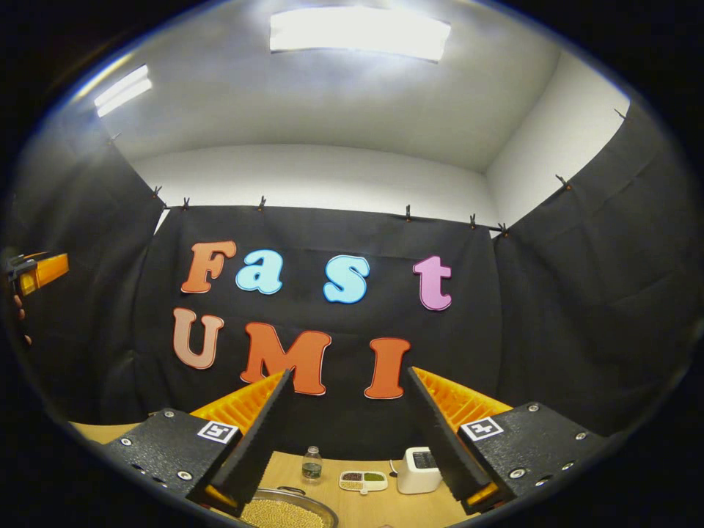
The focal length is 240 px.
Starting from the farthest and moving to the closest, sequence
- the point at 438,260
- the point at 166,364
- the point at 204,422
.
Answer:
the point at 438,260 > the point at 166,364 > the point at 204,422

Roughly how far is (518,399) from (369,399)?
742 millimetres

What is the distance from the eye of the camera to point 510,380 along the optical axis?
0.818 metres

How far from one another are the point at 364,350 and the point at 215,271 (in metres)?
0.749

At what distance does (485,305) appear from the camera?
0.987m

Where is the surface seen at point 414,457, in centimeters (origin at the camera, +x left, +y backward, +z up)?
(-23.8, -56.0, -75.8)

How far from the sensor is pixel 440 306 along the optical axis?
39.01 inches

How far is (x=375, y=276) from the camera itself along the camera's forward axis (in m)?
1.031

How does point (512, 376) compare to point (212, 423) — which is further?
point (512, 376)

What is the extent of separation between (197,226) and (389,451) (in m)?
1.497

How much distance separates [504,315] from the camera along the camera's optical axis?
994 millimetres

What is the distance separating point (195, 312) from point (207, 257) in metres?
0.299

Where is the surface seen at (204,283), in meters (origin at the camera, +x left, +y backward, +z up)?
(0.655, -0.930, -0.083)

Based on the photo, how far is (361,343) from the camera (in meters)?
0.891

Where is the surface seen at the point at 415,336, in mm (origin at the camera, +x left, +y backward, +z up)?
(-263, -922, -331)

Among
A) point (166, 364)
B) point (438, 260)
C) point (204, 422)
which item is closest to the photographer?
point (204, 422)

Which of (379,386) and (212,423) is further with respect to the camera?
(379,386)

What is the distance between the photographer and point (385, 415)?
30.05 inches

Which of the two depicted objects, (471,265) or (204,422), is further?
(471,265)

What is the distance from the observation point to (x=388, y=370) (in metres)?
0.844

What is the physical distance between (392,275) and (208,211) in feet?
3.302

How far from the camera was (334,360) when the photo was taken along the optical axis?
0.848 metres

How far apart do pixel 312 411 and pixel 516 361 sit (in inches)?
37.92
